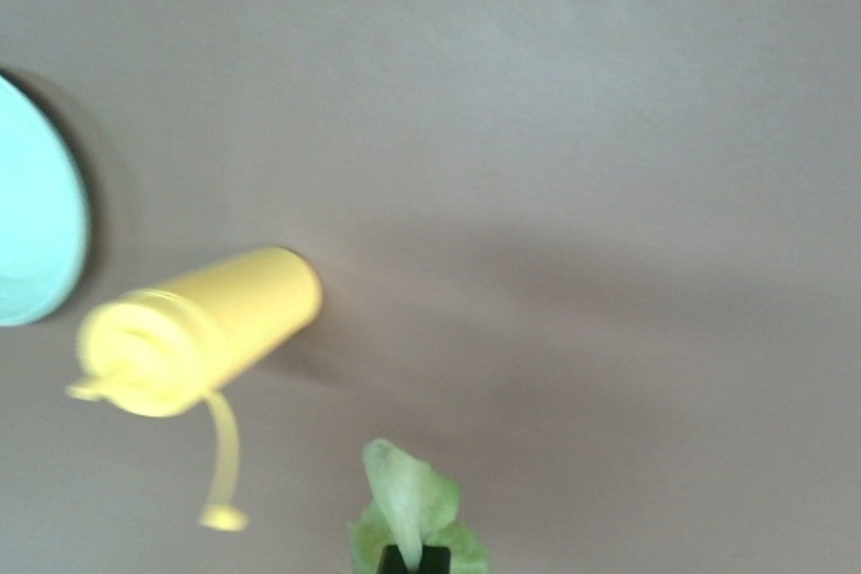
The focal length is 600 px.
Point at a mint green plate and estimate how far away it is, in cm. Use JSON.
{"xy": [25, 202], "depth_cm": 45.1}
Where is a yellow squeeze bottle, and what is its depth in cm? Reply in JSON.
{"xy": [162, 347], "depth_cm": 29.0}
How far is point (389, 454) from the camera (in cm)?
15.4
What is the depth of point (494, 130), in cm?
38.6
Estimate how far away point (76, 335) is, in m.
0.49
